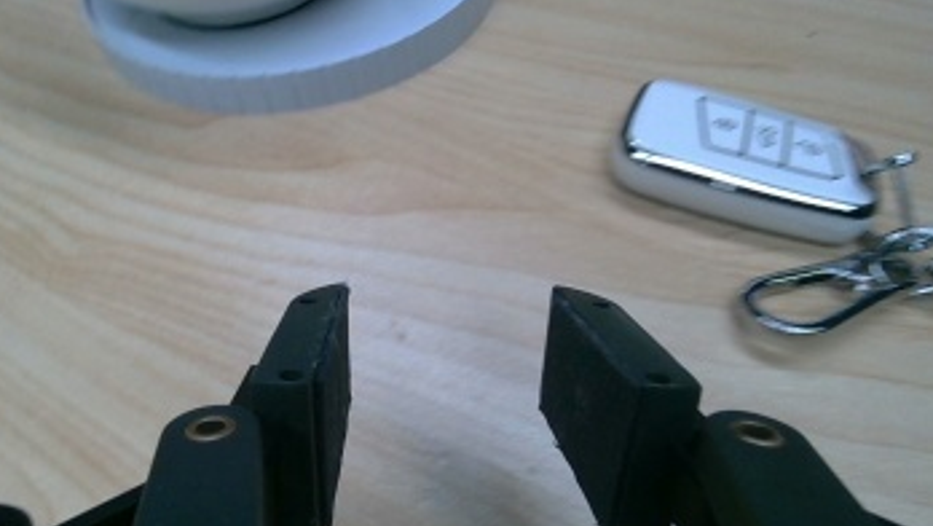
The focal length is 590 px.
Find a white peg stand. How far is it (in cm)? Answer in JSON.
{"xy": [304, 60], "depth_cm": 19.4}
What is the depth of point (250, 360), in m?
0.15
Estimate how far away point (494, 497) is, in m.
0.13
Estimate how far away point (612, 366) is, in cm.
7.8
